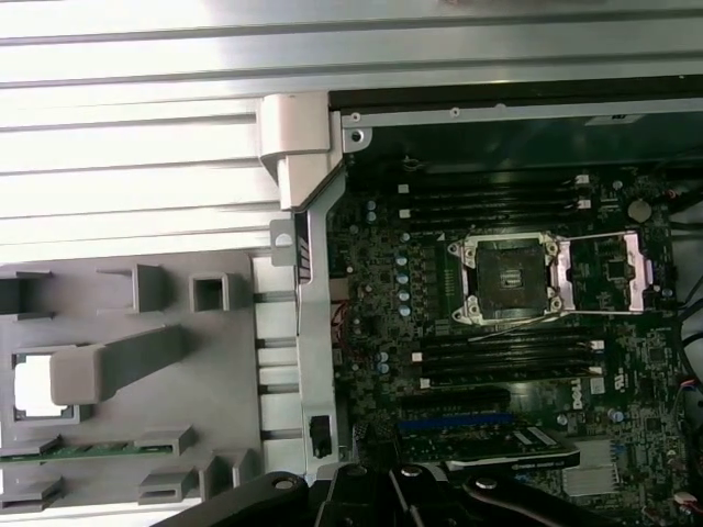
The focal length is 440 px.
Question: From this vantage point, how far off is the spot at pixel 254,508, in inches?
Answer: 3.5 in

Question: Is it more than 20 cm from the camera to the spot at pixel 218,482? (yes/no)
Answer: Yes

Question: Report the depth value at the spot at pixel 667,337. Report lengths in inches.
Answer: 14.5 in

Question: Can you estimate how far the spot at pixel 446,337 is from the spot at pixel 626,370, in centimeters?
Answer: 15.8 cm

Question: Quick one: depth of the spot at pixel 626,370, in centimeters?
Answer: 36.5 cm

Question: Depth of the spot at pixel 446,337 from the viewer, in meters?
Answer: 0.358 m

